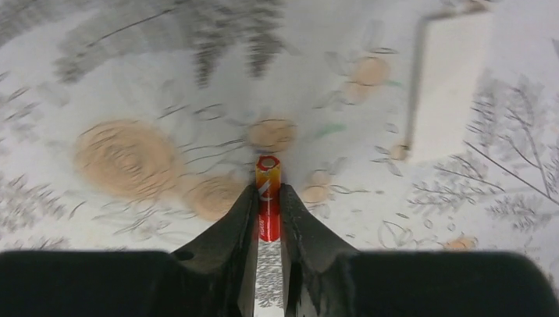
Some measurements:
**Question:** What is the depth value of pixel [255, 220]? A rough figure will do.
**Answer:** ~12 cm

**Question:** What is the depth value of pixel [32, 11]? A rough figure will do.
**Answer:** ~10 cm

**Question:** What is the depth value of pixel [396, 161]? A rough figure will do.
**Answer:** ~15 cm

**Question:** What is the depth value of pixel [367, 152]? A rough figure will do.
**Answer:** ~15 cm

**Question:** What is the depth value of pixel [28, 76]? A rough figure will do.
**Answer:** ~11 cm

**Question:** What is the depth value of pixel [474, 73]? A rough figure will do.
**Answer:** ~13 cm

